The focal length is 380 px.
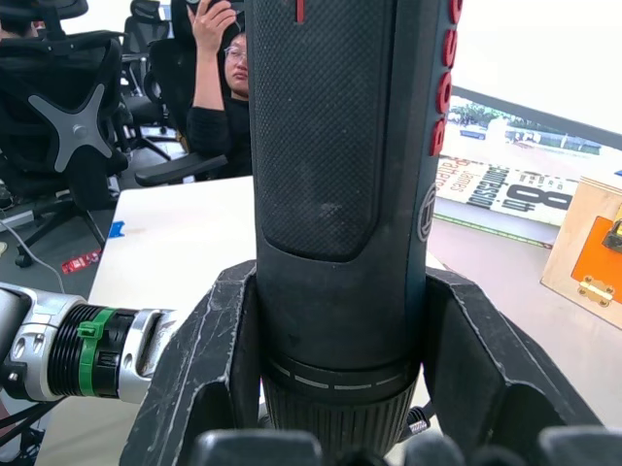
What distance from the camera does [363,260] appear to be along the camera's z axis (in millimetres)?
66

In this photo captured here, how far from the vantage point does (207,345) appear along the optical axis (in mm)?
62

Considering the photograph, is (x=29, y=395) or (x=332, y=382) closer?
(x=332, y=382)

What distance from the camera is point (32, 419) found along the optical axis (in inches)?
10.10

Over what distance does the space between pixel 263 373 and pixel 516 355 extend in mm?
51

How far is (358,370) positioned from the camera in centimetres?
7.6

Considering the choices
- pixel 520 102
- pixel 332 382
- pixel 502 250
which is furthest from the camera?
pixel 520 102

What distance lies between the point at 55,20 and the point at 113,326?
1.148 m

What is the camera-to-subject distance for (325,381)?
0.255ft

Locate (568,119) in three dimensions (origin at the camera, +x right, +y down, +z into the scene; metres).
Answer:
(0.512, -0.230, 0.775)

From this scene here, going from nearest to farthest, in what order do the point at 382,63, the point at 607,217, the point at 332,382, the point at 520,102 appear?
the point at 382,63
the point at 332,382
the point at 607,217
the point at 520,102

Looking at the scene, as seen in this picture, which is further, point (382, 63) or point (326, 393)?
point (326, 393)

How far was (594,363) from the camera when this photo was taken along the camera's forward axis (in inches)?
12.94

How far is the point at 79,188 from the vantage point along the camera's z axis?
4.272ft

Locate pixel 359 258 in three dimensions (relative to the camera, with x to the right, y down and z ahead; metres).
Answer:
(0.007, 0.005, 0.066)

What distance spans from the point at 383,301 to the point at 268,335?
0.025 m

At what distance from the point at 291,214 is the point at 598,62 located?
914 mm

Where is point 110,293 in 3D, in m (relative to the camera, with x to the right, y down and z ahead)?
(-0.215, 0.064, 0.395)

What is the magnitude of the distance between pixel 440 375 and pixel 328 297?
2.9cm

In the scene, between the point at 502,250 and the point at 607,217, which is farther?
the point at 502,250

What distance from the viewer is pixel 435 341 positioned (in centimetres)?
8.0

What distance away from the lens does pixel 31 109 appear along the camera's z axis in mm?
1063

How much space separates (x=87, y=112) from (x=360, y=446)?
4.463ft
